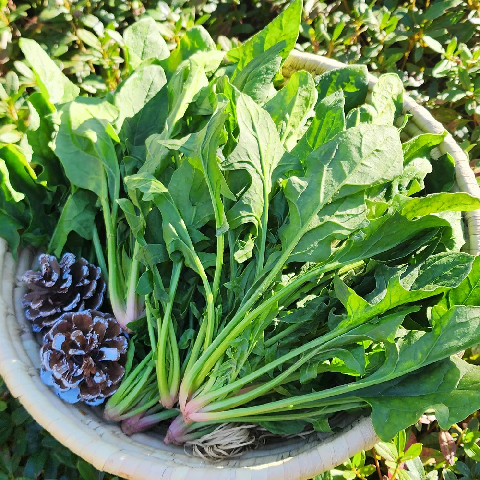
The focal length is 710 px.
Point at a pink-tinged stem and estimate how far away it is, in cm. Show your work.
Pixel: (145, 421)
Edges: (121, 428), (176, 411)
Size in pixels = sqrt((176 - 121)**2 + (428 - 411)**2) = 58 px
True size ~ 3.9 cm
Distance = focal length * true size / size in pixels = 710 * 3.9 / 58 = 47.7 cm
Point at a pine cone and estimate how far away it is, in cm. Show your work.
Pixel: (84, 357)
Edges: (74, 402), (94, 310)
Size in pixels = sqrt((94 - 74)**2 + (402 - 310)**2) = 94 px
True size ~ 6.3 cm
Distance = focal length * true size / size in pixels = 710 * 6.3 / 94 = 47.6 cm
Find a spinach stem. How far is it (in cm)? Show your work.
Pixel: (164, 338)
Edges: (162, 404), (174, 262)
Size in pixels = sqrt((174 - 162)**2 + (404 - 262)**2) = 143 px
True size ~ 9.3 cm
Distance = focal length * true size / size in pixels = 710 * 9.3 / 143 = 46.2 cm
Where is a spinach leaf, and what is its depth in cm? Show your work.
Pixel: (48, 74)
Edges: (21, 38), (68, 101)
Size in pixels = sqrt((68 - 21)**2 + (101 - 38)**2) = 79 px
True size ~ 5.9 cm
Distance = focal length * true size / size in pixels = 710 * 5.9 / 79 = 53.0 cm
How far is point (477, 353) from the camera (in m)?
0.542
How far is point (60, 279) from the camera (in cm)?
49.7
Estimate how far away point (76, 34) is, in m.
0.615
